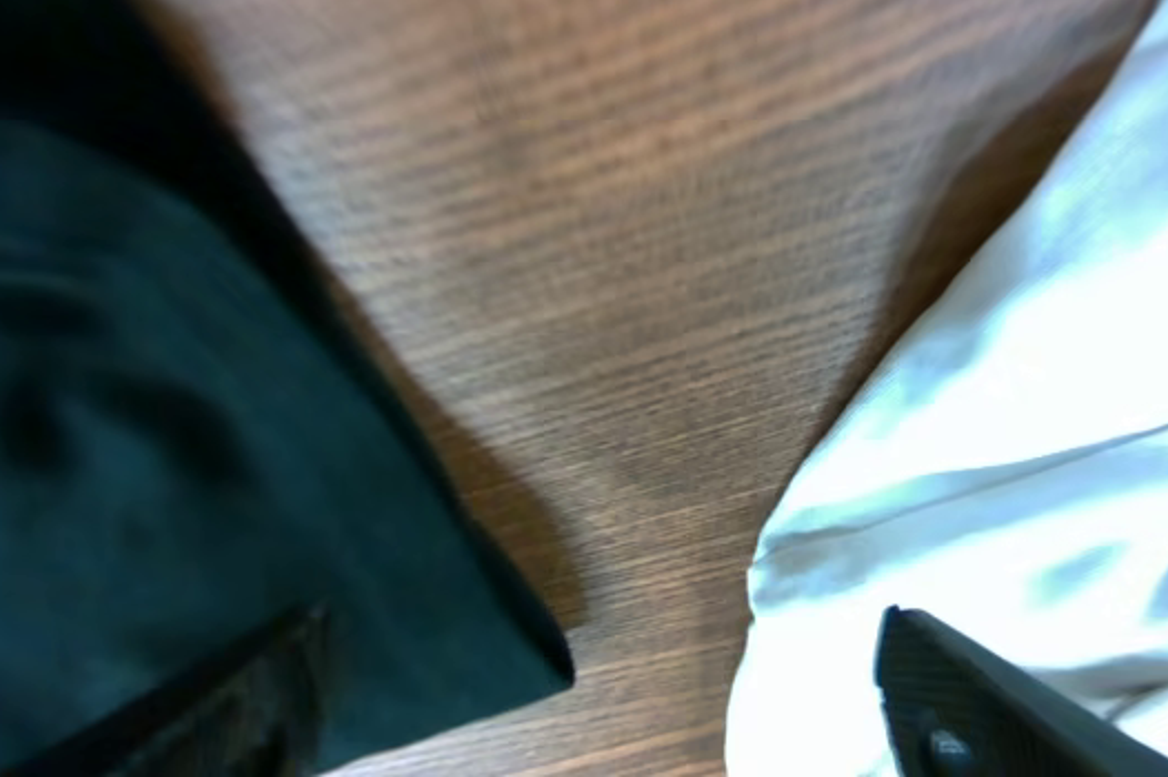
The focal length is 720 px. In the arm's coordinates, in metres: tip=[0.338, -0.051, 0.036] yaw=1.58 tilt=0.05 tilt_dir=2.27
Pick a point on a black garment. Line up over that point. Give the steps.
Black garment: at (174, 476)
Where the gripper would land: (600, 464)
Error right in the picture ≈ -0.082 m
Error up in the picture ≈ -0.002 m
Picture right, in the arm's axes = (cos(yaw), sin(yaw)) = (cos(1.58), sin(1.58)) = (-0.009, 1.000)
Picture up, in the arm's axes = (-sin(yaw), cos(yaw)) = (-1.000, -0.009)
Move = error right × picture right + error up × picture up = -0.082 × (-0.009, 1.000) + (-0.002) × (-1.000, -0.009) = (0.003, -0.082) m
New position = tip + move = (0.338, -0.051) + (0.003, -0.082) = (0.341, -0.133) m
Distance to move = √(0.003² + (-0.082)²) = 0.082 m
Lined up to begin with (within 0.02 m)? 0.082 ≥ 0.02, so no
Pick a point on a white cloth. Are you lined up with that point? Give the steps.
White cloth: at (1055, 489)
Where the gripper would land: (600, 464)
Error right in the picture ≈ 0.081 m
Error up in the picture ≈ 0.000 m
Picture right, in the arm's axes = (cos(yaw), sin(yaw)) = (cos(1.58), sin(1.58)) = (-0.009, 1.000)
Picture up, in the arm's axes = (-sin(yaw), cos(yaw)) = (-1.000, -0.009)
Move = error right × picture right + error up × picture up = 0.081 × (-0.009, 1.000) + 0.000 × (-1.000, -0.009) = (-0.001, 0.081) m
New position = tip + move = (0.338, -0.051) + (-0.001, 0.081) = (0.337, 0.030) m
Distance to move = √((-0.001)² + 0.081²) = 0.081 m
Lined up (within 0.02 m)? 0.081 ≥ 0.02, so no
